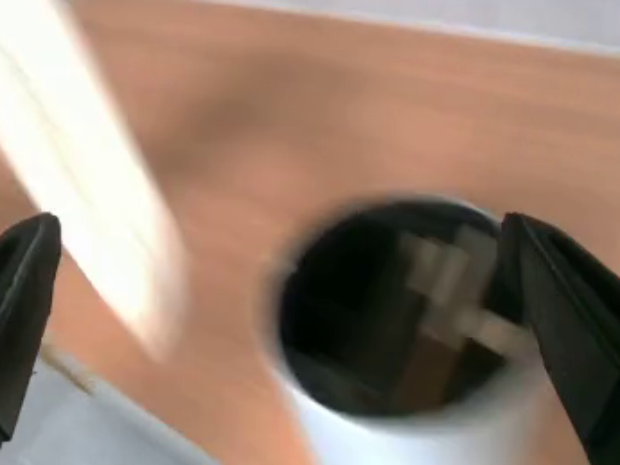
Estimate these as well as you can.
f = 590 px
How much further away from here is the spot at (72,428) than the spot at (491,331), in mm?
1164 mm.
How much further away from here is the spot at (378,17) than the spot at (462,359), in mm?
534 mm.
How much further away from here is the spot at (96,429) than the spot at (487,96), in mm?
767 mm.
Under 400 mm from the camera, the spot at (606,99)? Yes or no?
No.
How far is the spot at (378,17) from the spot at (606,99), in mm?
328 mm.
